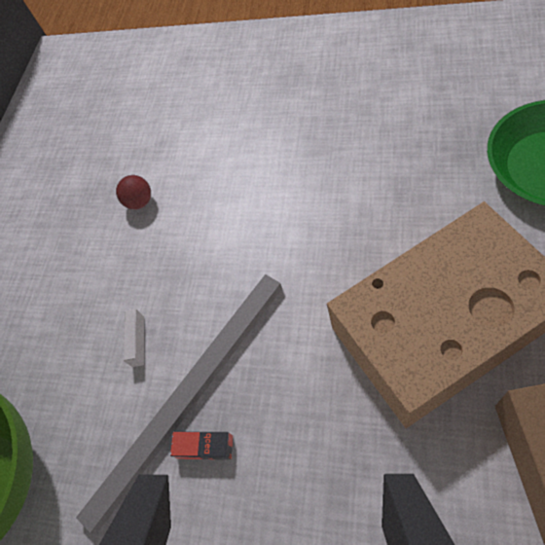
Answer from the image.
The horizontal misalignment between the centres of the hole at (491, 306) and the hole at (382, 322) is 0.086 m.
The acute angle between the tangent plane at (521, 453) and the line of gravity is 0 degrees.
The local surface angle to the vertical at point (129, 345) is 88 degrees.
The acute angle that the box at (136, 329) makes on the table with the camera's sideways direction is 83 degrees.
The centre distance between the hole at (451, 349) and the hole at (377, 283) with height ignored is 0.080 m.
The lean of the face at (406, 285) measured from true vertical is 90 degrees.
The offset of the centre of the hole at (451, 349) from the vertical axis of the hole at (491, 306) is 0.049 m.
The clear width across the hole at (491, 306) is 0.035 m.
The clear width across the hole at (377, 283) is 0.010 m.
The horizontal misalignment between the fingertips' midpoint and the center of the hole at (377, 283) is 0.189 m.
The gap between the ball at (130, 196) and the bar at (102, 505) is 0.174 m.
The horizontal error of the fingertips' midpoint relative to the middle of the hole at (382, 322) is 0.155 m.
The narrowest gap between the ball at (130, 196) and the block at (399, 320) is 0.260 m.
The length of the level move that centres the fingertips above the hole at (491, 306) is 0.202 m.
